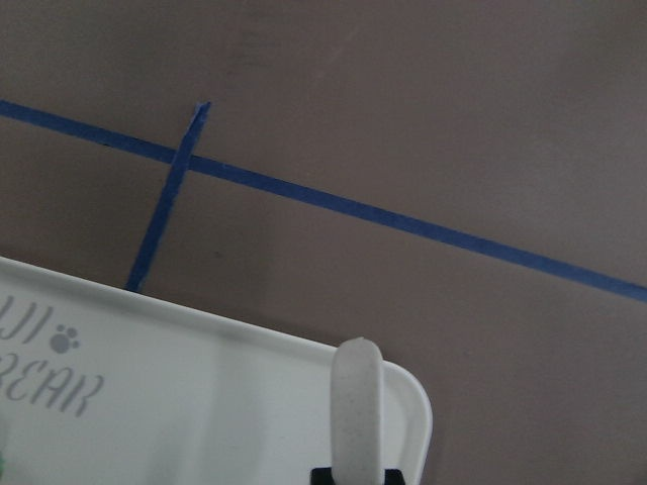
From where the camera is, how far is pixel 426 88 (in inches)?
12.41

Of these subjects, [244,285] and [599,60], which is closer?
[244,285]

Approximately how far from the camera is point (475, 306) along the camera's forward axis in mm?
291

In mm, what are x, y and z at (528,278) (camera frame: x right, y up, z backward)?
(129, -21, -297)

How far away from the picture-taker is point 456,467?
0.272 m

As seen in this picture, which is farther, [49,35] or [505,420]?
[49,35]

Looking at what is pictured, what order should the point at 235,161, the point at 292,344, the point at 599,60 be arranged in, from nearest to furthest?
the point at 292,344, the point at 235,161, the point at 599,60

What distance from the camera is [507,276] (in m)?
0.296

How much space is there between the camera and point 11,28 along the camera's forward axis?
299 mm

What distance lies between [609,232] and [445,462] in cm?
18.1

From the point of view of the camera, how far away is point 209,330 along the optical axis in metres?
0.271

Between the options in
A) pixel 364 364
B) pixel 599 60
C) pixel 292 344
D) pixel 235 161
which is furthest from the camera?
pixel 599 60

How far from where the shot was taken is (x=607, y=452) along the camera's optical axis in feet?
0.922

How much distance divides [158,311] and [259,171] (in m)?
0.104

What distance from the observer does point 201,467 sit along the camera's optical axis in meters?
0.258

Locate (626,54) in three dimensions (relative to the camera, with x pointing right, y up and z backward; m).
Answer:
(0.216, 0.137, -0.333)

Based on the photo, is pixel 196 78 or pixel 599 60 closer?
pixel 196 78

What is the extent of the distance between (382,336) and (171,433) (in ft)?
0.431

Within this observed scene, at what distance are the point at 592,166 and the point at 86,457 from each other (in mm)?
357

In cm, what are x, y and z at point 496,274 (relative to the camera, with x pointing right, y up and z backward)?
(10.9, -1.8, -29.6)

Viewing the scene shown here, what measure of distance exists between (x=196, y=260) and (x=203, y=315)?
1.38 inches

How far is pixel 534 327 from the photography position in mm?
292

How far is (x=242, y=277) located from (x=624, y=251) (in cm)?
24.6
